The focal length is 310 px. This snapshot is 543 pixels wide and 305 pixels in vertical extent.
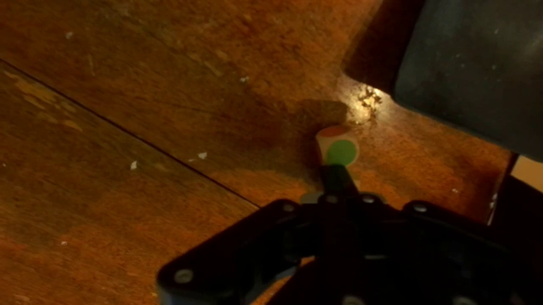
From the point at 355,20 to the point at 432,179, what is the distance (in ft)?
0.366

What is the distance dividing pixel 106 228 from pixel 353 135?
15.9cm

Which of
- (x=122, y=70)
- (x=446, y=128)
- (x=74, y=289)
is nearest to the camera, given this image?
(x=122, y=70)

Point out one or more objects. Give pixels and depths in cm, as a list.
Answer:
- dotted block (339,145): 16.2 cm

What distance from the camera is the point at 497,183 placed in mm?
205

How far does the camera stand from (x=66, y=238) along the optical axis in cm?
19.3

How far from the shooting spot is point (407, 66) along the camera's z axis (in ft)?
0.457

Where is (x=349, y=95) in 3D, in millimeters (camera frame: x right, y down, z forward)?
(42, -33, 174)

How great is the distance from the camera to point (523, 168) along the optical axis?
0.198m

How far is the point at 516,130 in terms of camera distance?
15.8cm

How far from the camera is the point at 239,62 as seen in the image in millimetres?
163

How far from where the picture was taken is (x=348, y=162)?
0.534 feet

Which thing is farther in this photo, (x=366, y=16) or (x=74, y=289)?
(x=74, y=289)

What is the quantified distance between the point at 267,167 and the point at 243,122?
3.1 centimetres

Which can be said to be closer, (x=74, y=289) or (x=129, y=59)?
(x=129, y=59)

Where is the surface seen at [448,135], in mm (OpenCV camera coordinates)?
(106, -11, 189)

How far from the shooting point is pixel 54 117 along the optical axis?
165 millimetres

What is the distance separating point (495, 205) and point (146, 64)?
233 mm
